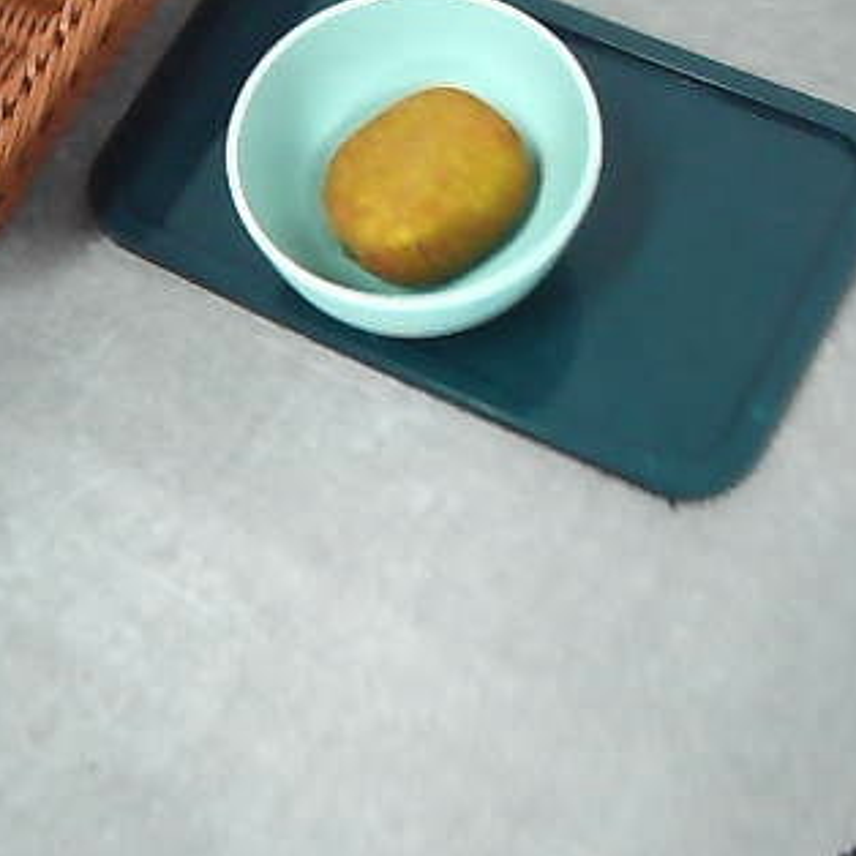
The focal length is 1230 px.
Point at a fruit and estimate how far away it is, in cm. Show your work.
Location: (432, 184)
Edge pixels: (349, 257), (505, 120)
Size in pixels = √((505 - 349)² + (257 - 120)²) = 208 px
Real size ≈ 6.9 cm
Distance from the camera = focal length · real size / size in pixels = 1230 · 6.9 / 208 = 40.8 cm
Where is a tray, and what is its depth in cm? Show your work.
Location: (718, 301)
Edge pixels: (172, 42), (823, 335)
Size in pixels = √((823 - 172)² + (335 - 42)²) = 714 px
Real size ≈ 26.9 cm
Distance from the camera = focal length · real size / size in pixels = 1230 · 26.9 / 714 = 46.3 cm
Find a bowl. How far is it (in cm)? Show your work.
Location: (287, 189)
Edge pixels: (313, 303), (511, 6)
Size in pixels = √((511 - 313)² + (303 - 6)²) = 357 px
Real size ≈ 12.2 cm
Distance from the camera = focal length · real size / size in pixels = 1230 · 12.2 / 357 = 42.0 cm
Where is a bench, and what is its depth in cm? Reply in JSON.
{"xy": [303, 740], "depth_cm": 40.4}
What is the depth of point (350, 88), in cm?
42.8
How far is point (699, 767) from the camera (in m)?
0.392
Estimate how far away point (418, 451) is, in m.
0.430
